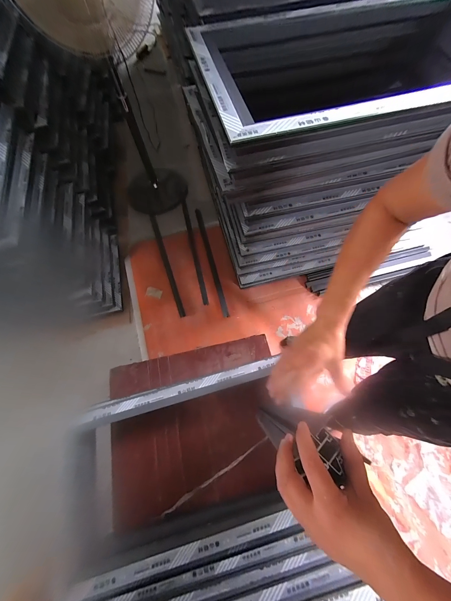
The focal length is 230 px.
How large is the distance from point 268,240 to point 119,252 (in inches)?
39.97

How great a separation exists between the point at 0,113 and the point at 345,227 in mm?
1390

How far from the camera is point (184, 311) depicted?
133.8 cm

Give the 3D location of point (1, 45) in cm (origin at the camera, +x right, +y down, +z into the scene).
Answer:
(-80.6, -91.9, 82.2)

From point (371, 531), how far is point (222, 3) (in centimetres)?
132.2

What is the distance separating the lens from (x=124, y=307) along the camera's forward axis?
1285 mm

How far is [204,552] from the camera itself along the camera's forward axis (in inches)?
29.13

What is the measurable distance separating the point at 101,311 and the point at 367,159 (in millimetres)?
1326

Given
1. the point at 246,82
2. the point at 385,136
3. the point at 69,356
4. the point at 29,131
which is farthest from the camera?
the point at 69,356

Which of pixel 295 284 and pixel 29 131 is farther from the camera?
pixel 295 284

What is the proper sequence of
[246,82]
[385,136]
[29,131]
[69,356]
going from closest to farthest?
[385,136], [246,82], [29,131], [69,356]

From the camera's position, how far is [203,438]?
100.3cm

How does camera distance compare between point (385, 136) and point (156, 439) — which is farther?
point (156, 439)

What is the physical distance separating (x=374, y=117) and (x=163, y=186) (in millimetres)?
1440

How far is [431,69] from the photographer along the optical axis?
0.93 metres

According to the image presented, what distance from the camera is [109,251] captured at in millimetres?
1403

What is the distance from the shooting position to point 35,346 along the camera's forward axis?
45.58 inches

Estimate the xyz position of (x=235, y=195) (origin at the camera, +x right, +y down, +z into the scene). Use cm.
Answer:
(3.1, -31.5, 68.4)

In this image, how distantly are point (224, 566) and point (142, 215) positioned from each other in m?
1.81

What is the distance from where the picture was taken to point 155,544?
2.535 feet

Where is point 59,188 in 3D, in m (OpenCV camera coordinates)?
(-0.764, -0.514, 1.050)

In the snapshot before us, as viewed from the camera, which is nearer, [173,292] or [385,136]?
[385,136]

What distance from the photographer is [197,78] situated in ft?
2.33
